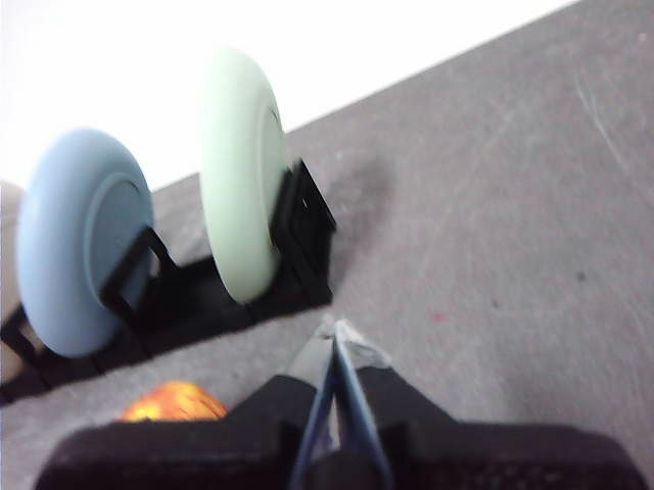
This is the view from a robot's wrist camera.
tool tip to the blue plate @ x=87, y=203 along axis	23 cm.
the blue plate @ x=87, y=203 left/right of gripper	Left.
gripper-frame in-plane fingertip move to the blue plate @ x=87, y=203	19 cm to the left / 3 cm down.
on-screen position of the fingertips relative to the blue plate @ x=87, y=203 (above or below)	Below.
